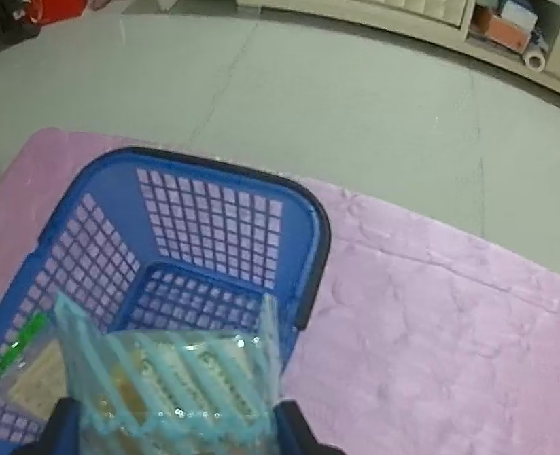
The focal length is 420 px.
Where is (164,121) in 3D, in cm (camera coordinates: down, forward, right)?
(-29.5, 108.5, -29.9)

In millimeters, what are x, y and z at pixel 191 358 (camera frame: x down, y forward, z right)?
(33, 99, -22)

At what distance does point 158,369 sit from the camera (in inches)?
3.82

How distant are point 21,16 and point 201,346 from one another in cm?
182.1

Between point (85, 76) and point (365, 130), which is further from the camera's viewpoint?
point (85, 76)

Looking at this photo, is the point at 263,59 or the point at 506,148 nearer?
the point at 506,148

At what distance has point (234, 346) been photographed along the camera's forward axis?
0.335 feet

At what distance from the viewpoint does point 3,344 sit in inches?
8.26

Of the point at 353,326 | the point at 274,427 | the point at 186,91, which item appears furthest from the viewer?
the point at 186,91

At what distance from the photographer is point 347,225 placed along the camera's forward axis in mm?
396

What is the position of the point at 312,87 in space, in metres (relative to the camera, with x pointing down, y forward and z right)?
(-0.406, 1.165, 0.110)

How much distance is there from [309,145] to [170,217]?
76.3 cm

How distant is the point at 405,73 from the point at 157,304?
46.02 inches

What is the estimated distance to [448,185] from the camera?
0.99 m

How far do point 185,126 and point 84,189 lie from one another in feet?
2.78

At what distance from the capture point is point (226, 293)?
35.2 centimetres

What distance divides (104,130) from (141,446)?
44.64 inches

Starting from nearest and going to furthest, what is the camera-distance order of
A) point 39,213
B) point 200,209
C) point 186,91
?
1. point 200,209
2. point 39,213
3. point 186,91

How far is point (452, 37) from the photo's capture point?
124.7 cm

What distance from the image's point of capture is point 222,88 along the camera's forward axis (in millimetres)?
1158

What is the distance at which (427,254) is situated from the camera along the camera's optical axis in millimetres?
383

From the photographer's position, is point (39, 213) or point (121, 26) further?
point (121, 26)

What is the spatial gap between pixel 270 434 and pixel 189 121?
1070 millimetres
